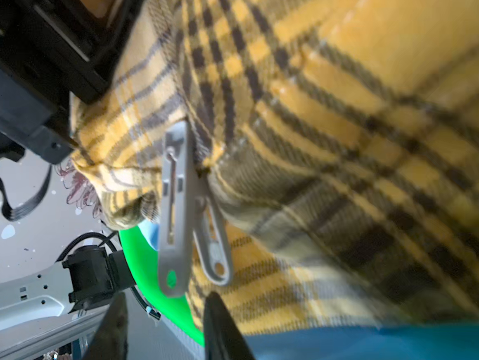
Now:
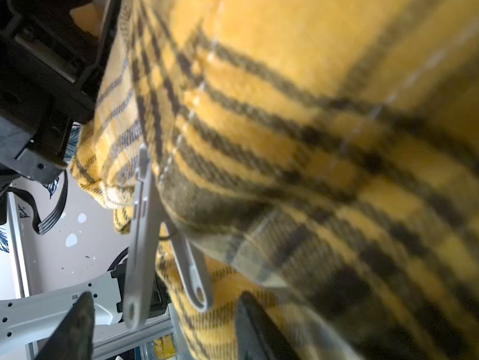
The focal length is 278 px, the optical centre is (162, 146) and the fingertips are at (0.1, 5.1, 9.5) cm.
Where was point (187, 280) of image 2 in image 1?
[205, 255]
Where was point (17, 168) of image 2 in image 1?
[28, 146]
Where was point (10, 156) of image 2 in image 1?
[24, 132]
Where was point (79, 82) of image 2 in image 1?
[92, 62]
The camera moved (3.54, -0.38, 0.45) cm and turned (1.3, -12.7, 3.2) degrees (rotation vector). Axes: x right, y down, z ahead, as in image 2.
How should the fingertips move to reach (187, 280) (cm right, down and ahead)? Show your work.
Same point in image 1: (205, 255)
Lens distortion: small
Without the rotation = (205, 255) rotated by (-1.3, 12.7, -3.2) degrees = (279, 265)
Disparity in x = 279 - 187 = 92 px
Pixels from centre = 279 - 162 = 117 px
Depth = (focal length * move right - pixels from centre * move ahead) / disparity = (278 * 3.54 - 117 * 0.45) / 92 = (984.12 - 52.65) / 92 = 931.47 / 92 = 10.1 cm
Right of the camera: about 0.9 cm
Down from the camera: about 4.5 cm
From the fingertips = (right, down, depth) - fingertips = (0.9, 4.5, 10.1) - (0.1, 5.1, 9.5) = (0.8, -0.6, 0.6) cm
Is that point where the fingertips would close? maybe
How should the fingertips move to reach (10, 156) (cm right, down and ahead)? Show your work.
Same point in image 1: (24, 132)
Lens distortion: small
Without the rotation = (24, 132) rotated by (-1.3, 12.7, -3.2) degrees = (94, 145)
Disparity in x = 94 - 10 = 84 px
Pixels from centre = 94 - 162 = -68 px
Depth = (focal length * move right - pixels from centre * move ahead) / disparity = (278 * 3.54 - (-68) * 0.45) / 84 = (984.12 - (-30.6)) / 84 = 1014.72 / 84 = 12.1 cm
Right of the camera = (x - centre x) * depth / focal length = (10 - 162) * 12.1 / 278 = -6.6 cm
Down from the camera = (y - centre y) * depth / focal length = (156 - 146) * 12.1 / 278 = 0.4 cm
From the fingertips = (right, down, depth) - fingertips = (-6.6, 0.4, 12.1) - (0.1, 5.1, 9.5) = (-6.7, -4.7, 2.6) cm
Is that point where the fingertips would close? no
